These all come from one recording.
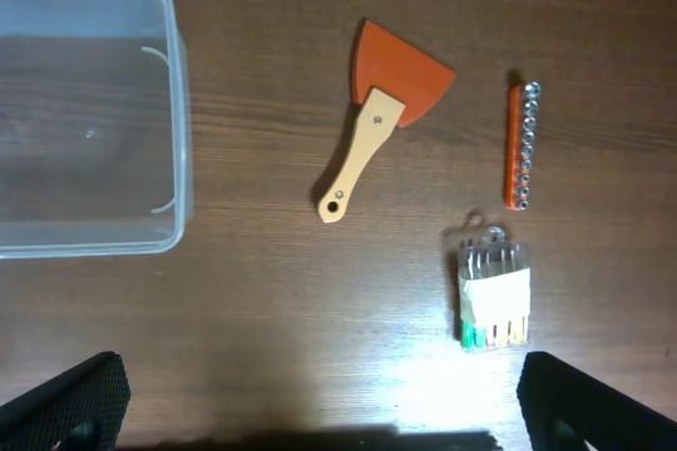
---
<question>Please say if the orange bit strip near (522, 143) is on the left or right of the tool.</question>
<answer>Right</answer>
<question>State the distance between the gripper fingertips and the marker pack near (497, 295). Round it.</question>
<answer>Around 14 in</answer>
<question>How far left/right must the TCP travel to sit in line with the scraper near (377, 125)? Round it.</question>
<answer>Right: 2 in</answer>
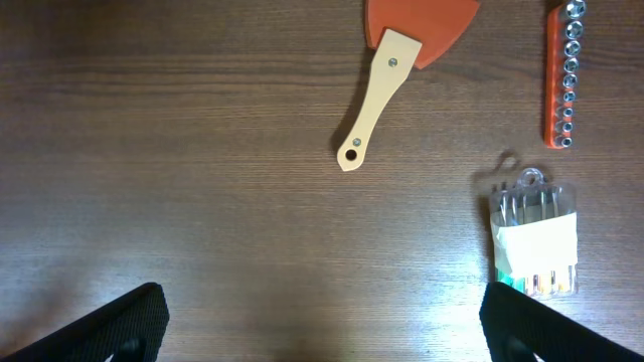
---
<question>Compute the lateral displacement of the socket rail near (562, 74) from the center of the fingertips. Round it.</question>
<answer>Right: 8 in</answer>
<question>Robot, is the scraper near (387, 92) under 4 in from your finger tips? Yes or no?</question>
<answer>No</answer>
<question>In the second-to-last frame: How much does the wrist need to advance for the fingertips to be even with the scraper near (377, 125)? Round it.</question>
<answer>Around 12 in</answer>
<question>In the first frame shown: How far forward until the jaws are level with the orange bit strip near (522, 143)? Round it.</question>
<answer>Around 13 in</answer>
